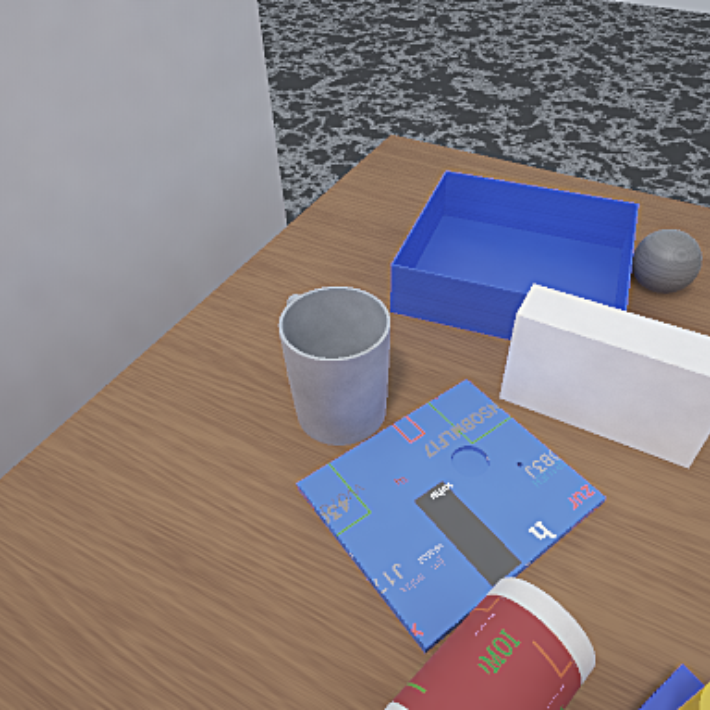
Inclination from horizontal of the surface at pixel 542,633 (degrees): 9
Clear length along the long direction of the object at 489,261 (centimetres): 21.6
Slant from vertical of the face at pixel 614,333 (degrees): 89
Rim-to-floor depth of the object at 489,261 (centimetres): 5.9
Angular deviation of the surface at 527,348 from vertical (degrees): 0
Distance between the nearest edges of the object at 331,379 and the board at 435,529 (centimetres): 0.6
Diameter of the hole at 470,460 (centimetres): 3.0
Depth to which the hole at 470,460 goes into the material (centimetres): 0.6
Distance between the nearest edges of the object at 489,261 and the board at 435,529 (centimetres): 7.3
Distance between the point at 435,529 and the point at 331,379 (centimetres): 13.3
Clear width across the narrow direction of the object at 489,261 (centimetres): 19.4
